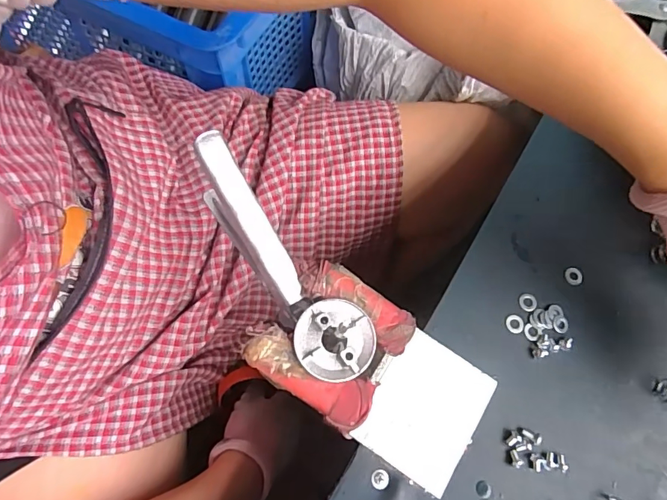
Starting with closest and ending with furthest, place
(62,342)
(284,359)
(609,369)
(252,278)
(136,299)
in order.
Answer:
(284,359), (609,369), (62,342), (136,299), (252,278)

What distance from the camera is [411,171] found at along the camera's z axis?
43.2 cm

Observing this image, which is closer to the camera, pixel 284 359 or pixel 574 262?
pixel 284 359

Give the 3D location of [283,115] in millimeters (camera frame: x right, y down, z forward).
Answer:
(-47, -130, 433)

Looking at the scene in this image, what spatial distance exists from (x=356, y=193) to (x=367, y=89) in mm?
160

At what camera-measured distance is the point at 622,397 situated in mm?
269

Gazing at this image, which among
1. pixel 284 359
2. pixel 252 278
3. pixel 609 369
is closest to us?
pixel 284 359

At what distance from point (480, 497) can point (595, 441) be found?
79 millimetres

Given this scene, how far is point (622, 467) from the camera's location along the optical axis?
0.255m

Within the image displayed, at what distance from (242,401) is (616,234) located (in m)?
0.353

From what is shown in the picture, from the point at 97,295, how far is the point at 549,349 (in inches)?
11.93

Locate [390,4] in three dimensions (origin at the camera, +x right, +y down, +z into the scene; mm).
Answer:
(32, -137, 248)

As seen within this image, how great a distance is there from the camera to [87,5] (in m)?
0.497

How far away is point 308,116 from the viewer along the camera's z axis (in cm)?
44.2

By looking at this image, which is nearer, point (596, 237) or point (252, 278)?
point (596, 237)

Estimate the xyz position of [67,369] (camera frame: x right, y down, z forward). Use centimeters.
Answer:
(-18.2, 8.2, 31.6)

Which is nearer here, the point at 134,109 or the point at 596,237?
the point at 596,237

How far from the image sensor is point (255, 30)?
0.524m

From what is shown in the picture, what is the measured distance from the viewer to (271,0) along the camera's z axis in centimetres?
21.7

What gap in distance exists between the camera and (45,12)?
54.6cm

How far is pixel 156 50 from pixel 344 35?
0.736ft

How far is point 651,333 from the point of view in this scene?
286 mm

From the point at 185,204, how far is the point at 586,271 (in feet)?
1.043
